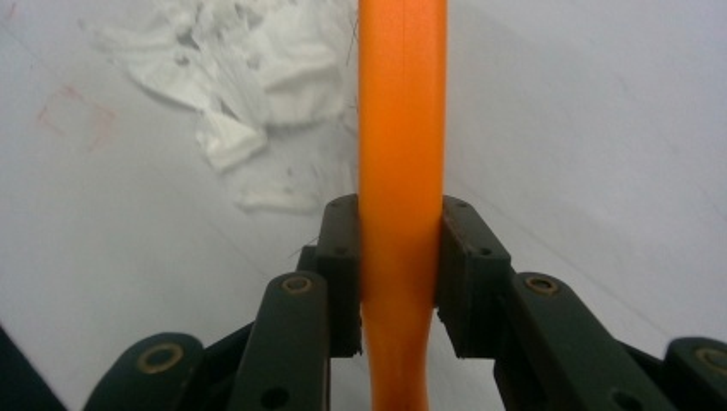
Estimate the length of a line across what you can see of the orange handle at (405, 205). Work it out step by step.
Physical span ≈ 2.0 cm
Endpoints: (359, 205), (441, 205)
Apparent span = 441 − 359 = 82 px
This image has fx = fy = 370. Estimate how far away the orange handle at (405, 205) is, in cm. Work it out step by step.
Distance = focal length × physical span / apparent span = 370 × 2.0 / 82 = 9.0 cm
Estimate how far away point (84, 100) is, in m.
0.208
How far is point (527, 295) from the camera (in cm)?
6.8
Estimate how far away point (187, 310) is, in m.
0.175
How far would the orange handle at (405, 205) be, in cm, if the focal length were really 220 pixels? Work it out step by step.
Distance = focal length × physical span / apparent span = 220 × 2.0 / 82 = 5.4 cm
